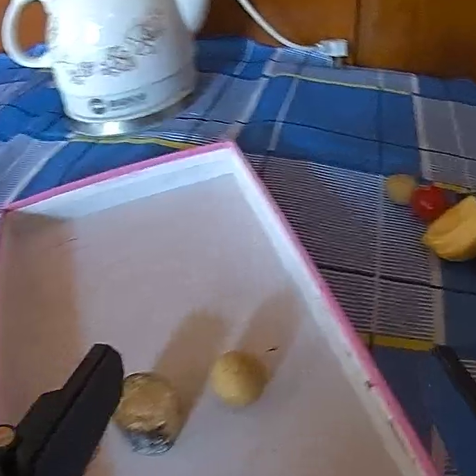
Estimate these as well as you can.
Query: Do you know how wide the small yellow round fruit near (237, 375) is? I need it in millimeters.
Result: 27 millimetres
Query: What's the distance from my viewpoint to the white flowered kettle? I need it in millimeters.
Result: 327 millimetres
